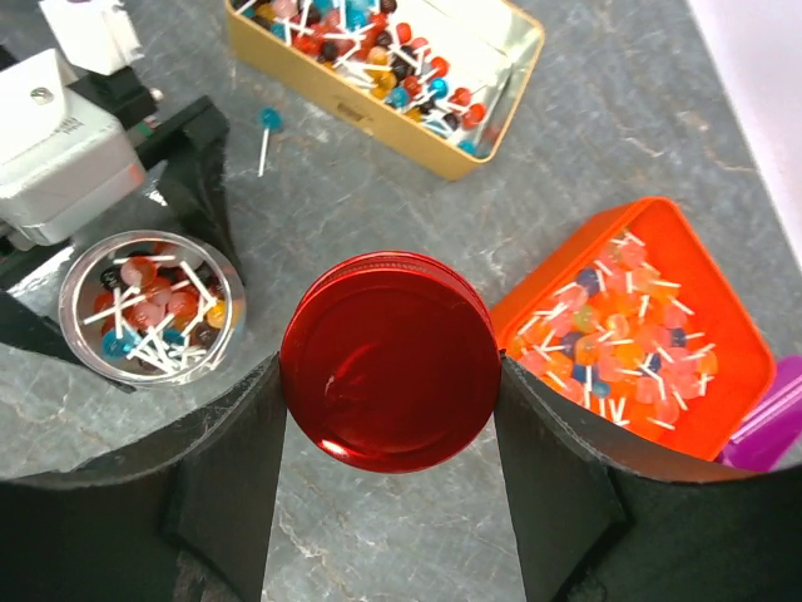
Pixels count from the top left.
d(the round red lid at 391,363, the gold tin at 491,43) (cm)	34
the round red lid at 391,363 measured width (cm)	6
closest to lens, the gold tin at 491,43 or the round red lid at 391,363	round red lid
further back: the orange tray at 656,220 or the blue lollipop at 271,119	orange tray
